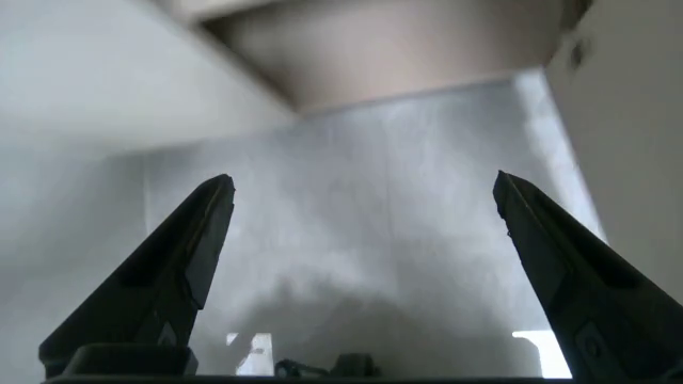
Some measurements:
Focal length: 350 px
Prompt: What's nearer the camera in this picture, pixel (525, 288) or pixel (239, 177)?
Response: pixel (525, 288)

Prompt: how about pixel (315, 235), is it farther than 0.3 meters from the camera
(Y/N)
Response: Y

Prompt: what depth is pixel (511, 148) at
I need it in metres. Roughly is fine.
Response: 0.63

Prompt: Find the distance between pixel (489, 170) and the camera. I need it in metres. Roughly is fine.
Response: 0.64

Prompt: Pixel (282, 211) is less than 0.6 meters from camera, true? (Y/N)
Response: N

